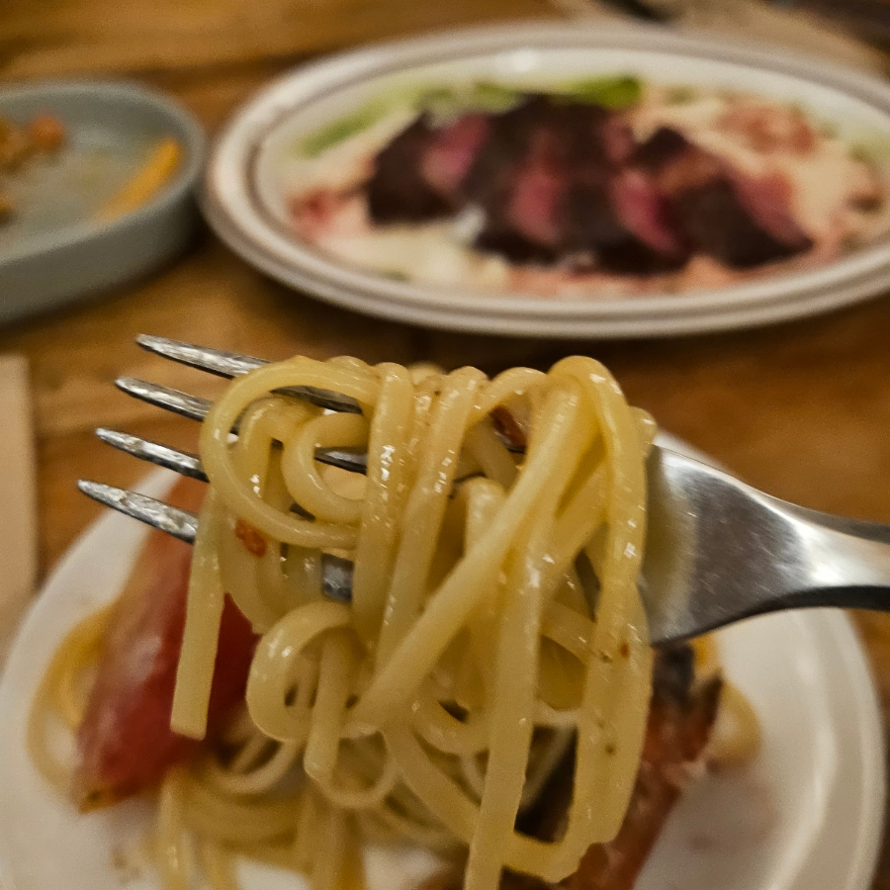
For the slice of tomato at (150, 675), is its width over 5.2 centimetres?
no

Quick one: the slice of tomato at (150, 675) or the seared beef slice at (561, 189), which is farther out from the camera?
seared beef slice

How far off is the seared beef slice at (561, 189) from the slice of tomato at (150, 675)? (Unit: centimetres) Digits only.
20.2

